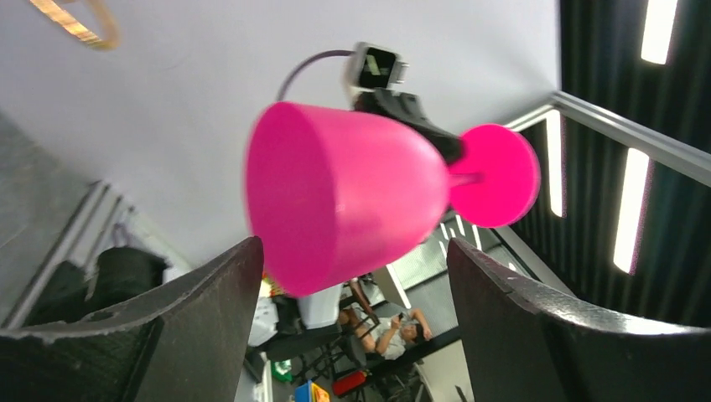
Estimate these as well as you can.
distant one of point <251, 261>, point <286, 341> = point <286, 341>
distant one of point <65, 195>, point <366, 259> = point <65, 195>
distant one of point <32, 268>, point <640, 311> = point <640, 311>
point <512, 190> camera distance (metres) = 0.242
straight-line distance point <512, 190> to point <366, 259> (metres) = 0.133
